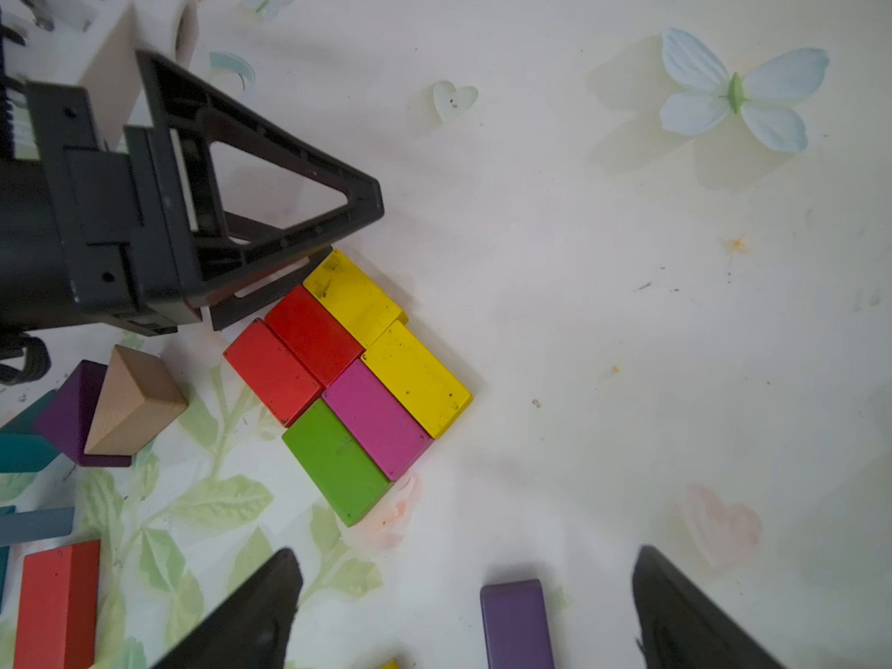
Side to side, the width of the purple block at column 391, row 435 is about 3 centimeters.
The estimated width of the yellow brick at column 435, row 398 is 3 centimeters.
Along its longest axis, the rectangle at column 342, row 470 measures 6 centimeters.
Seen from the camera, the rectangle at column 342, row 470 lies at a depth of 20 centimeters.
The real-world length of the yellow brick at column 435, row 398 comes to approximately 6 centimeters.
